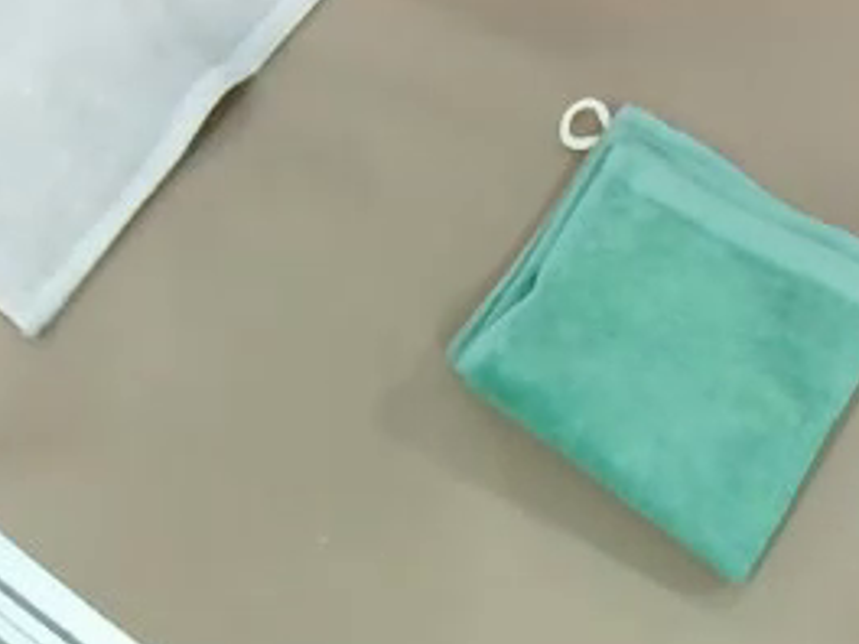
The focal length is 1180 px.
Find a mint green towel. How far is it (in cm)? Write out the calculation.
Position in the image: (684, 333)
Edges: (541, 225), (829, 432)
Apparent span = sqrt((829 - 541)^2 + (432 - 225)^2) = 355 px
Real span: about 17.3 cm
Depth = focal length * real span / apparent span = 1180 * 17.3 / 355 = 57.5 cm
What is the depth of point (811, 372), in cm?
54.8
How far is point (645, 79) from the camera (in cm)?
60.9
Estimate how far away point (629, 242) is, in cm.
56.8
